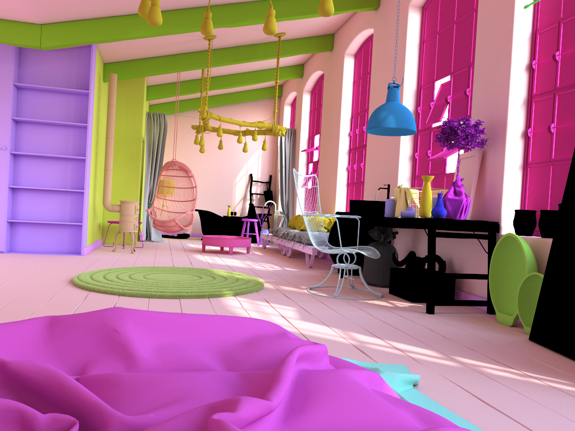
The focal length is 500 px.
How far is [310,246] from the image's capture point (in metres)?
7.44

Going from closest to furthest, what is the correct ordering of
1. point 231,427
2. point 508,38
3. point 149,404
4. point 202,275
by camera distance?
1. point 231,427
2. point 149,404
3. point 508,38
4. point 202,275

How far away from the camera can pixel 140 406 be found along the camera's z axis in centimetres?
97

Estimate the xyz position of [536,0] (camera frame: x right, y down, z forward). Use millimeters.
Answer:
(2136, -1896, 4270)

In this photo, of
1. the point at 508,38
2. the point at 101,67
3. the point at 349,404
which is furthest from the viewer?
the point at 101,67

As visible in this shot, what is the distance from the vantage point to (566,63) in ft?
13.3

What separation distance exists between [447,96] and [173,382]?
5.47 metres

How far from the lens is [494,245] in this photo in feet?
14.4

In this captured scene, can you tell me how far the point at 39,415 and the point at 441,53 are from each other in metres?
6.03

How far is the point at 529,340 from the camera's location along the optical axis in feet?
11.4

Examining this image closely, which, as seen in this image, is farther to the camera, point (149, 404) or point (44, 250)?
point (44, 250)

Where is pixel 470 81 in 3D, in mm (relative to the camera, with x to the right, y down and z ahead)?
(1958, -1491, 5317)

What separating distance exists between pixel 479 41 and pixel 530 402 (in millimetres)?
3737

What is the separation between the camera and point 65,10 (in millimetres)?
5886

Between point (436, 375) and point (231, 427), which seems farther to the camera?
point (436, 375)

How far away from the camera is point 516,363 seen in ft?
9.35

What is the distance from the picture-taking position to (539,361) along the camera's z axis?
9.64 ft

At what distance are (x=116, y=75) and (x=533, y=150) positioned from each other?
245 inches

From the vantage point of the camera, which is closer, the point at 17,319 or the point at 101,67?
the point at 17,319

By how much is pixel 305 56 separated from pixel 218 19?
410cm

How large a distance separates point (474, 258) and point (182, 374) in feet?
13.6

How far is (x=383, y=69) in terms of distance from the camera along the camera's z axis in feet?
22.9

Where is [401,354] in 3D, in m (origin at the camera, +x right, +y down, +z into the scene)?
(0.67, 0.78, 2.92)
